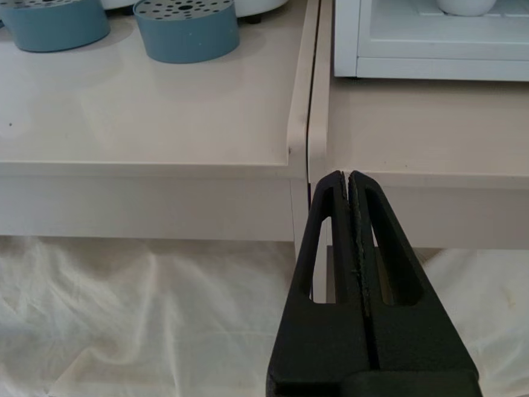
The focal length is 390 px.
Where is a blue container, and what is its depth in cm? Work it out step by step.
Location: (188, 21)
Endpoints: (141, 33), (236, 18)
Apparent size = √((236 - 141)² + (33 - 18)²) = 96 px
Real size ≈ 11.3 cm
Depth = focal length × real size / apparent size = 390 × 11.3 / 96 = 45.9 cm
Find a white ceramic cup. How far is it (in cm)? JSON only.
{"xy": [464, 6], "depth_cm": 39.4}
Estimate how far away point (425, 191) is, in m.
0.33
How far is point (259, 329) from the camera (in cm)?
66.5
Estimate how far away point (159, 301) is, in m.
0.62
